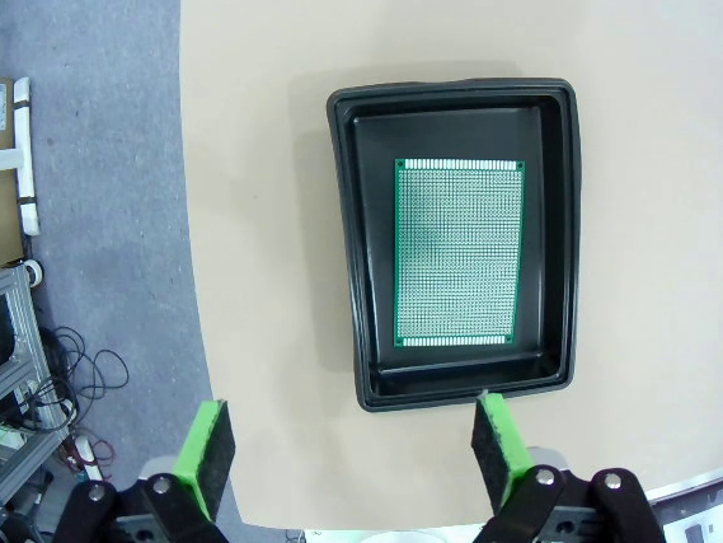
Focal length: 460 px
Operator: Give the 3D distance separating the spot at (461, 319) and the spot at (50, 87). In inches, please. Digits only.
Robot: 53.3
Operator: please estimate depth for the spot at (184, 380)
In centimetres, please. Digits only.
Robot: 127.5
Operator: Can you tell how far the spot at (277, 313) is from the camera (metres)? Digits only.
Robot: 0.293
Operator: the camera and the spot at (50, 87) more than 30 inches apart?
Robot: yes
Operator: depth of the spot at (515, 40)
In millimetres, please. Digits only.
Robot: 243
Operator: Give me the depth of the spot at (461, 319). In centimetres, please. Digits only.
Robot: 29.0
